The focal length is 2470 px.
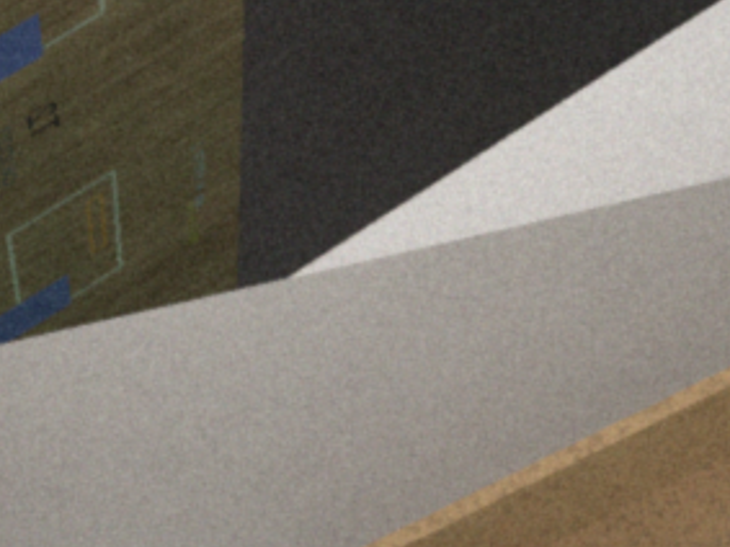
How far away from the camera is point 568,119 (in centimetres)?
89.6

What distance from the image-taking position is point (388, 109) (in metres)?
1.941

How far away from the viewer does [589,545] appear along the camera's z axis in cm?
81.7

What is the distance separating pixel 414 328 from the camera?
853 millimetres
